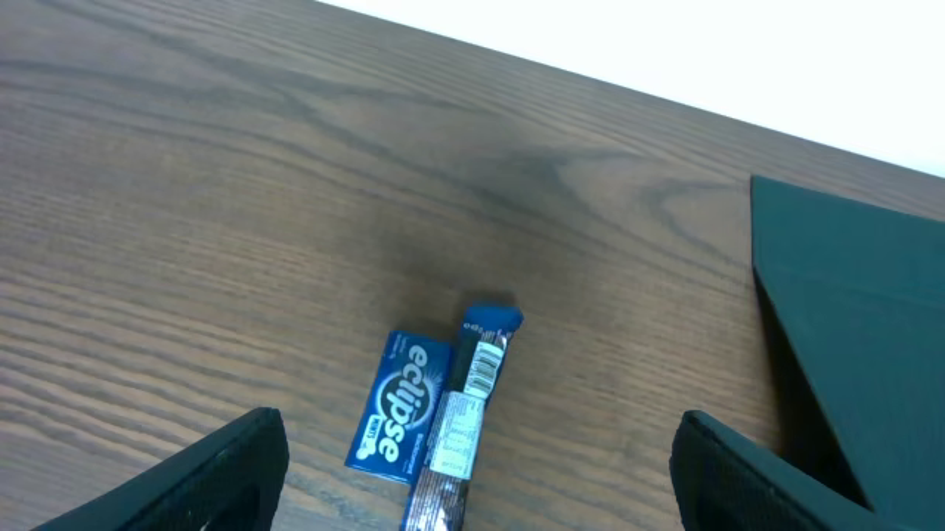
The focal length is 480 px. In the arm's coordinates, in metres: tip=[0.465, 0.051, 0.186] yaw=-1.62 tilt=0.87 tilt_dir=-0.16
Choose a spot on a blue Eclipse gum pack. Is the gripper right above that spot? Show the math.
Blue Eclipse gum pack: at (389, 444)
Going straight down, the gripper lands at: (430, 459)
Offset right in the picture ≈ -0.021 m
Offset up in the picture ≈ 0.007 m
Picture right, in the arm's axes = (cos(yaw), sin(yaw)) = (cos(-1.62), sin(-1.62)) = (-0.049, -0.999)
Picture up, in the arm's axes = (-sin(yaw), cos(yaw)) = (0.999, -0.049)
Move = offset right × picture right + offset up × picture up = -0.021 × (-0.049, -0.999) + 0.007 × (0.999, -0.049) = (0.008, 0.021) m
New position = tip + move = (0.465, 0.051) + (0.008, 0.021) = (0.473, 0.072) m
Length of the move = √(0.008² + 0.021²) = 0.022 m
Lined up (within 0.02 m)? 0.022 ≥ 0.02, so no
